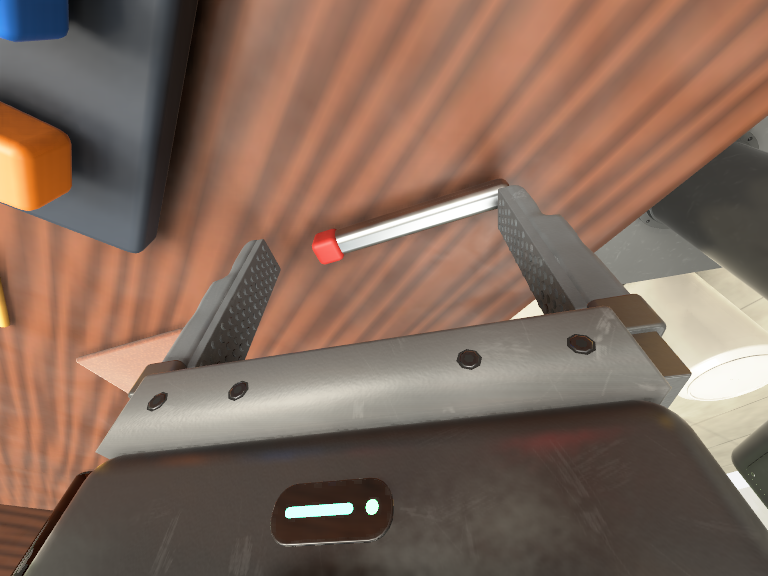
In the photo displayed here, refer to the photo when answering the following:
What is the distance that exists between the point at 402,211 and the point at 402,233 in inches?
0.42

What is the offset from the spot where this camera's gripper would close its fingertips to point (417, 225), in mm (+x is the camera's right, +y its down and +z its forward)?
(19, -4, 1)

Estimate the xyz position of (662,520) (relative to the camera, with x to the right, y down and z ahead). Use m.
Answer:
(0.034, 0.028, 0.039)

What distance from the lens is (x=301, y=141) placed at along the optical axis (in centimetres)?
13.9

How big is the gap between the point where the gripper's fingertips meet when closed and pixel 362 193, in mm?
22

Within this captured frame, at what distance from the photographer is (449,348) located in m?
0.065

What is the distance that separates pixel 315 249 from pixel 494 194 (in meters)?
0.090

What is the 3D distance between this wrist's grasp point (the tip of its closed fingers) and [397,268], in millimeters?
38

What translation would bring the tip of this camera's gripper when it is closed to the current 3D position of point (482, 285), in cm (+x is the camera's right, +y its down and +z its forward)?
(6.3, 2.5, 4.2)

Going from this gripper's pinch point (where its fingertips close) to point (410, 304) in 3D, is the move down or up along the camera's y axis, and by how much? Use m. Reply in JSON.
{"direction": "down", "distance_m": 0.037}

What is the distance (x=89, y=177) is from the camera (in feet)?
0.422

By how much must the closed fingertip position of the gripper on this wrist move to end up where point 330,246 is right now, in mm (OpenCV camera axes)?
(-24, 6, 6)

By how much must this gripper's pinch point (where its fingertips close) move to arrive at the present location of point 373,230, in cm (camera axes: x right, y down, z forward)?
(-0.3, -0.2, 0.3)

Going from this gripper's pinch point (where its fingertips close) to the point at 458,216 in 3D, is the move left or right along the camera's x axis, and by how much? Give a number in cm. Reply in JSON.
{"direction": "right", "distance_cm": 3.8}

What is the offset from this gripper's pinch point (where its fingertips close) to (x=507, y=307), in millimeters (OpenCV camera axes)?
(83, 40, 55)

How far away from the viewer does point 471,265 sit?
185 mm

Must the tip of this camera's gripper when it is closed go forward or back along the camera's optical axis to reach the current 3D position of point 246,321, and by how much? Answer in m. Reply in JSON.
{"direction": "back", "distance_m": 0.024}

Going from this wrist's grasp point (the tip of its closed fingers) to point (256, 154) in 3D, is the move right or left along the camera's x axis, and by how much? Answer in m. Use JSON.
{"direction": "left", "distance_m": 0.055}

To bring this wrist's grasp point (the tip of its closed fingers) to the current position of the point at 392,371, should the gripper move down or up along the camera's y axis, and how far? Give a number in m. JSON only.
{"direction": "down", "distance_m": 0.044}
